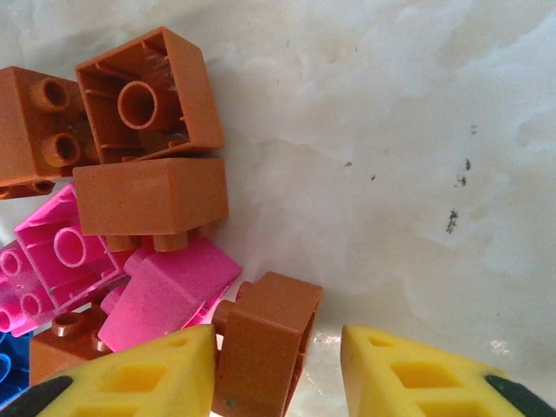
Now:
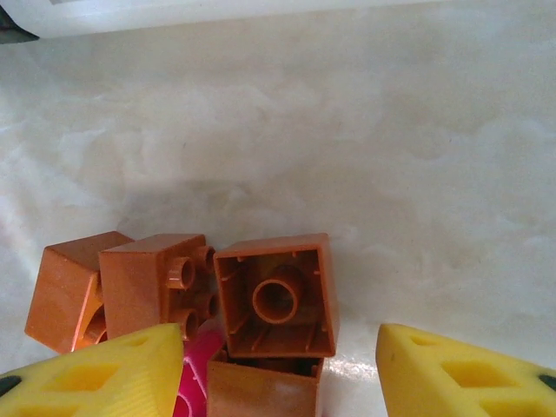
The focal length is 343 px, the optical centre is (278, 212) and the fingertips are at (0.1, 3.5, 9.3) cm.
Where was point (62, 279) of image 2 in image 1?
out of view
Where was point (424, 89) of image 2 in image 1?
out of view
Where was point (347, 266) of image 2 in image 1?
[228, 87]
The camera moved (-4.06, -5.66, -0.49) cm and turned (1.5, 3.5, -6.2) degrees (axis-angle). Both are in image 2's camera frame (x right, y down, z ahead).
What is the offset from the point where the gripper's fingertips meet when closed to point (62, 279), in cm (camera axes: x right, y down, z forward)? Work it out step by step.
In image 1: out of view, so can't triangulate
Depth ≈ 10.3 cm
Right of the camera = (x − centre x) × depth ÷ focal length = (62 − 278) × 10.3 ÷ 343 = -6.5 cm
Down from the camera = (y − centre y) × depth ÷ focal length = (279 − 212) × 10.3 ÷ 343 = 2.0 cm
Offset = (right, down, depth) − fingertips = (-6.5, 2.0, 10.3) − (0.1, 3.5, 9.3) = (-6.6, -1.5, 1.0) cm
Between the fingers? no
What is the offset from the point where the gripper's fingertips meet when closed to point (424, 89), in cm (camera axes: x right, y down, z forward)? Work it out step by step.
In image 1: out of view, so can't triangulate
Depth ≈ 10.2 cm
Right of the camera = (x − centre x) × depth ÷ focal length = (424 − 278) × 10.2 ÷ 343 = 4.3 cm
Down from the camera = (y − centre y) × depth ÷ focal length = (89 − 212) × 10.2 ÷ 343 = -3.7 cm
Offset = (right, down, depth) − fingertips = (4.3, -3.7, 10.2) − (0.1, 3.5, 9.3) = (4.2, -7.2, 0.9) cm
Between the fingers? no
